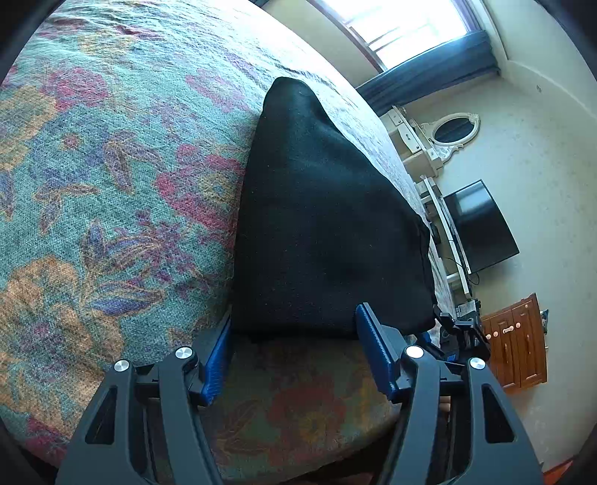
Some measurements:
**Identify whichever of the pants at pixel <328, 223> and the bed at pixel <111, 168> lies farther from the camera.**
The pants

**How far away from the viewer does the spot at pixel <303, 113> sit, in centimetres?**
18.2 centimeters

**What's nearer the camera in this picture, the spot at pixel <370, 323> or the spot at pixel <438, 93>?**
The spot at pixel <370, 323>

